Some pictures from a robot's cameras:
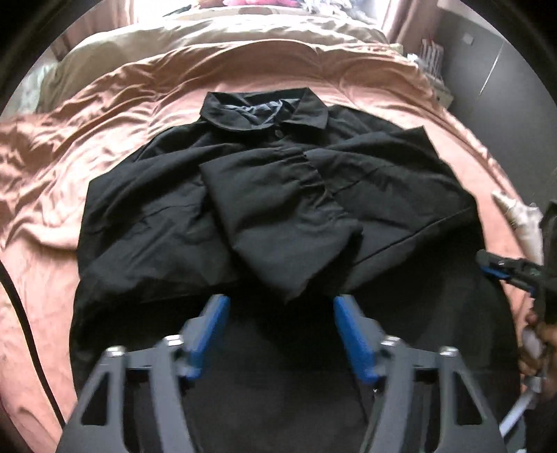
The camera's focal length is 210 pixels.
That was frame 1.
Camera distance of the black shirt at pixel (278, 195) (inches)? 6.1
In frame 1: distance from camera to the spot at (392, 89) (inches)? 15.8
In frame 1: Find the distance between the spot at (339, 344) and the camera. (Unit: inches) 5.6
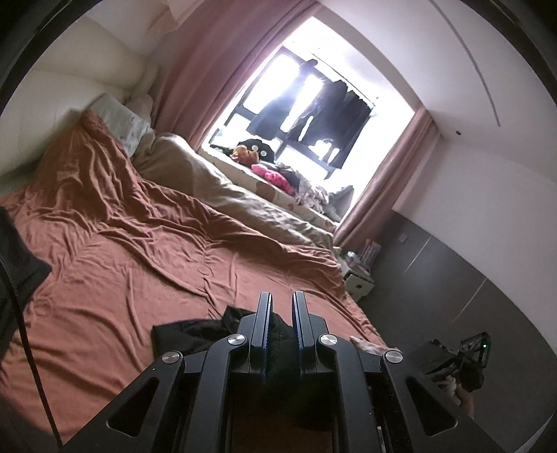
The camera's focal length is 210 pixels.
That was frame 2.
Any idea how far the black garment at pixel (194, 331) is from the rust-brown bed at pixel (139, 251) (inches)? 11.8
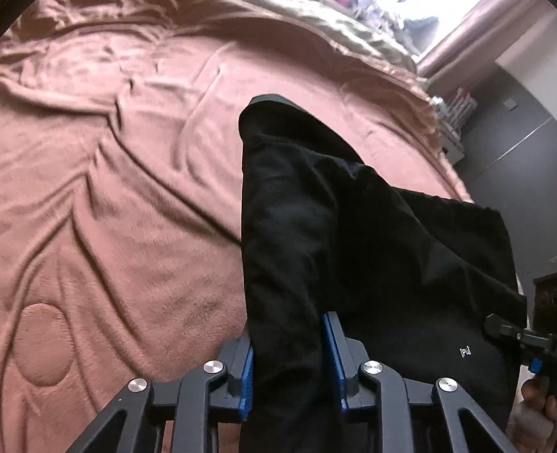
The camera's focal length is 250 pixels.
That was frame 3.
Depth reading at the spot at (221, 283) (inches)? 6.7
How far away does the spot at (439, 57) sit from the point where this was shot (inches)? 41.1
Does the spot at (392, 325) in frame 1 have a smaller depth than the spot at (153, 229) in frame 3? Yes.
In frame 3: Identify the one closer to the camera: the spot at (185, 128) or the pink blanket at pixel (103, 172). pink blanket at pixel (103, 172)
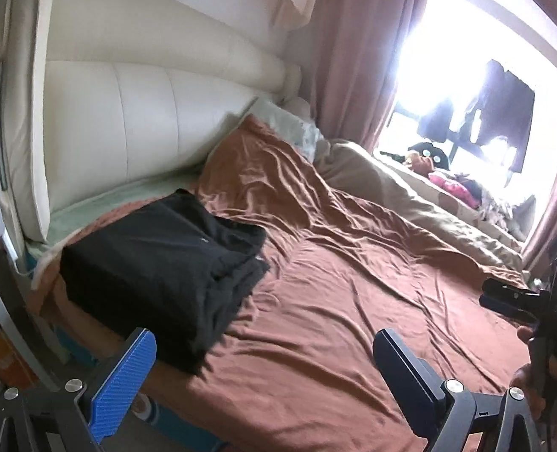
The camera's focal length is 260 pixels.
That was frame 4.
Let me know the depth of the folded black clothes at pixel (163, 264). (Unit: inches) 12.7
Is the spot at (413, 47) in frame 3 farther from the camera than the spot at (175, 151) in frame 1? Yes.
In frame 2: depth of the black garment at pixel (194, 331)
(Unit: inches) 17.2
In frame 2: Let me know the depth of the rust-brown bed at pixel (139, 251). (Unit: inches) 21.2
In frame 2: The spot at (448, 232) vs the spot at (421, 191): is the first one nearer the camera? Yes.
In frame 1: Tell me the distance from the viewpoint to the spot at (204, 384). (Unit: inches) 4.7
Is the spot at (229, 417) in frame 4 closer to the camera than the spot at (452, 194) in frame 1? No.
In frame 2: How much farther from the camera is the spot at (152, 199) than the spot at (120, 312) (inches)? 16.8
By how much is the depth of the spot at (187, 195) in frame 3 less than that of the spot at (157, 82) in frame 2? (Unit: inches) 34.2
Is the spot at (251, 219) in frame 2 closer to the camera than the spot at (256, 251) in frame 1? No.
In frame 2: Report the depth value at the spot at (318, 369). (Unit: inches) 2.6
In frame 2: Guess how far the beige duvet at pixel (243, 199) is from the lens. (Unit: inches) 48.6
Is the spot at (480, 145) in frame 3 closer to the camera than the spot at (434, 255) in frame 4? No.
